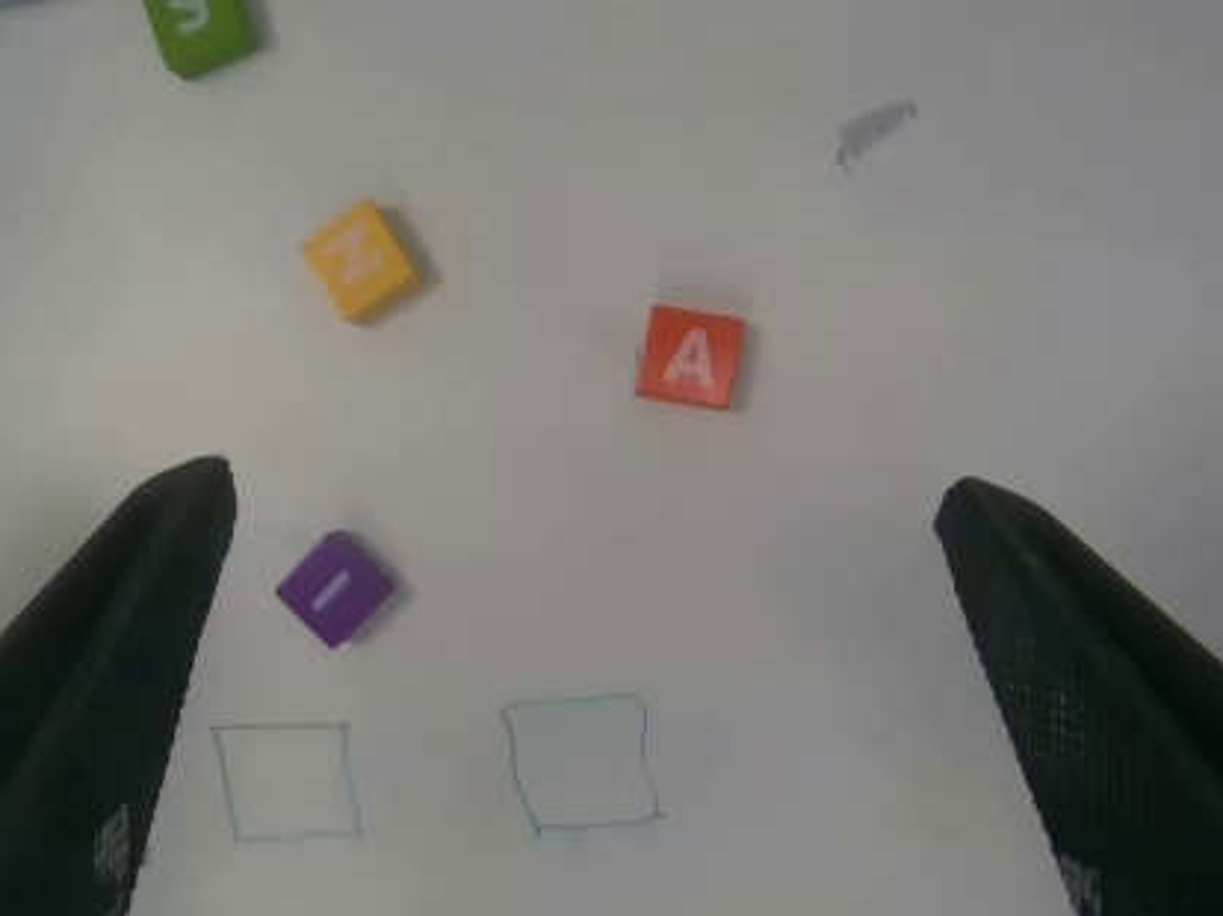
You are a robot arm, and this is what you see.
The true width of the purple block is 3 cm.
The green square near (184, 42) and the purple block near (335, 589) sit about 19 cm from each other.
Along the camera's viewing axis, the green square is 32 cm out.
